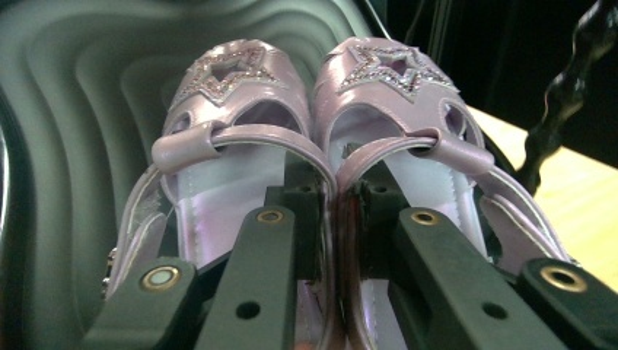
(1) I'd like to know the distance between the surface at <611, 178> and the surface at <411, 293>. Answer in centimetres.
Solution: 44.0 cm
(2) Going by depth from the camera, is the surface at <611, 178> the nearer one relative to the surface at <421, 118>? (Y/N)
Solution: N
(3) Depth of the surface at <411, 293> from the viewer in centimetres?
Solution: 7.2 cm
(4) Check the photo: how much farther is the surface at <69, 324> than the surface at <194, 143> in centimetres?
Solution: 4.3 cm
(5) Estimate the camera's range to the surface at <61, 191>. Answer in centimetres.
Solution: 15.8 cm
